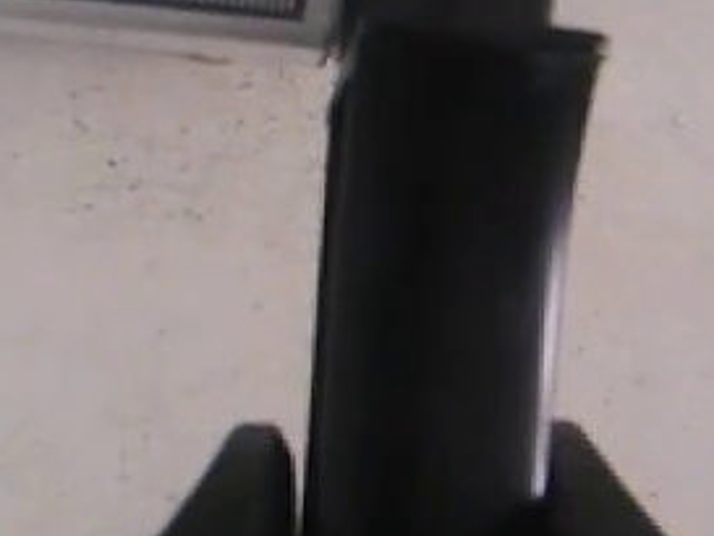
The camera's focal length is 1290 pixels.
**camera to the spot at pixel (19, 333) distance pls
Reply in plain English.**
About 17.5cm.

**depth from camera for the spot at pixel (197, 181)
Reply in plain English.**
Roughly 17.5cm from the viewpoint.

**what depth is the spot at pixel (448, 490) at
Reply in plain English.**
Estimated at 9.3cm.

**What's the distance to the spot at pixel (312, 223) from the camera position? Reply in plain English.**
Roughly 17.6cm from the viewpoint.

**How far into the scene is the spot at pixel (35, 121), counting from the camera? Reply in plain English.**
Roughly 17.3cm.

**Give the depth of the spot at pixel (87, 453) relative to the camera. Reply in plain English.**
About 17.7cm.

**Give me the range from the camera to the spot at pixel (92, 220). Reply in plain English.**
17.5cm, roughly.

